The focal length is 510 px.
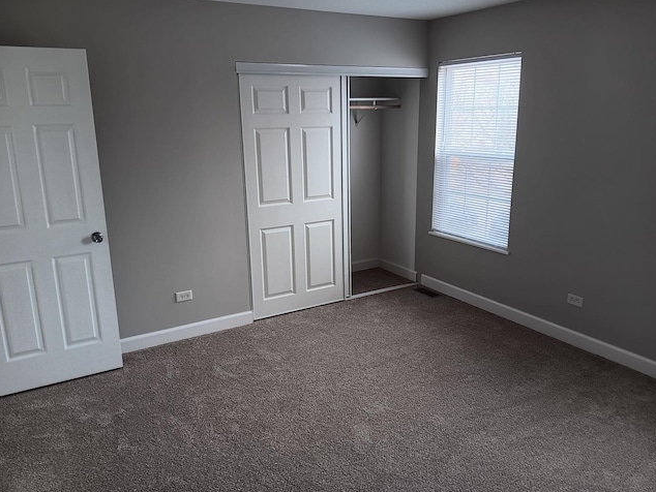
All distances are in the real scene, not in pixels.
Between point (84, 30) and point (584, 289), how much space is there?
3784 mm

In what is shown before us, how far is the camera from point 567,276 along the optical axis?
3752 mm

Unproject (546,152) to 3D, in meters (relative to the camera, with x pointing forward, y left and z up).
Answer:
(3.75, -1.60, 0.68)

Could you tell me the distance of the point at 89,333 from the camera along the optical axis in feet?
11.1

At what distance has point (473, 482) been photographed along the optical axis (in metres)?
2.39

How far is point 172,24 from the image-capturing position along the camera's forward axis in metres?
3.53

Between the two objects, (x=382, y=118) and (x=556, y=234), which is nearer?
(x=556, y=234)

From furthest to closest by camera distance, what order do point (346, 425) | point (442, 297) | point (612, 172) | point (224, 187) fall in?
point (442, 297) → point (224, 187) → point (612, 172) → point (346, 425)

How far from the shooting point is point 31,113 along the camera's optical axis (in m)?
2.99

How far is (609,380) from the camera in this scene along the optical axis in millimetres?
3246

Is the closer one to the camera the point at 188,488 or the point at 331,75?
the point at 188,488

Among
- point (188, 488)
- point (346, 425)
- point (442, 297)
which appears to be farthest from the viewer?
point (442, 297)

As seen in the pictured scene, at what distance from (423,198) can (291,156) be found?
1472 millimetres

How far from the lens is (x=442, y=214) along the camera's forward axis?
4801mm

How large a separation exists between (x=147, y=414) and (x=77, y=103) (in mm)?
1896

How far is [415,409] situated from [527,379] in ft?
2.73

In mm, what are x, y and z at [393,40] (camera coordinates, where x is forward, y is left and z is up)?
(4461, -571, 1783)

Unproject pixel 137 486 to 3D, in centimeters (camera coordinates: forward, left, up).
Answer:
(240, 89, -112)

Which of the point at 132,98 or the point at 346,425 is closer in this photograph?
the point at 346,425

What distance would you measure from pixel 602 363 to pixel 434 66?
2.81 meters

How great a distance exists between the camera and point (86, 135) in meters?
3.15

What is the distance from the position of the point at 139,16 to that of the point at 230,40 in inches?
25.0

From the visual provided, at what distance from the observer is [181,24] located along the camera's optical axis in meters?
3.56
